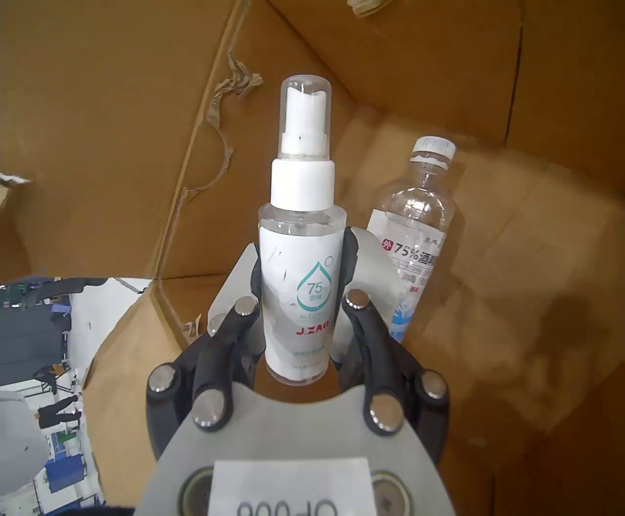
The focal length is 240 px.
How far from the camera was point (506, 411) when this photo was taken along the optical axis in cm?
16.6

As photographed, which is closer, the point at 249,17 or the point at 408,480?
the point at 408,480

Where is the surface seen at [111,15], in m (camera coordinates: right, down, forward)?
(-0.099, -0.122, 0.108)

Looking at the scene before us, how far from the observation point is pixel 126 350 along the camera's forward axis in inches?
7.06

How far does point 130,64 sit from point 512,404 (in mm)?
343

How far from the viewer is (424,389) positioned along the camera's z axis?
6.5cm

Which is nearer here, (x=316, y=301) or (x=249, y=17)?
(x=316, y=301)

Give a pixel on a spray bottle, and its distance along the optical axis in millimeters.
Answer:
(301, 264), 101 millimeters

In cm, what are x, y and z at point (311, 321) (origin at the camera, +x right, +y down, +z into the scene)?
(0.4, 3.4, 11.2)

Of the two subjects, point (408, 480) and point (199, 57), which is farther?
point (199, 57)

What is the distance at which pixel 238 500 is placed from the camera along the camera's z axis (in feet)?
0.14

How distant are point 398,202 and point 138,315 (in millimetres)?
222

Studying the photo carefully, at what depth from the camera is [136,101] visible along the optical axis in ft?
0.44

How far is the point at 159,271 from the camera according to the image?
0.667ft

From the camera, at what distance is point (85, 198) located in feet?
0.48

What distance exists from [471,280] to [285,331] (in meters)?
0.16

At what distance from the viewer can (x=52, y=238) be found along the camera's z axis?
0.14 m

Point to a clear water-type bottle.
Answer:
(415,229)

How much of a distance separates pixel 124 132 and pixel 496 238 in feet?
0.88
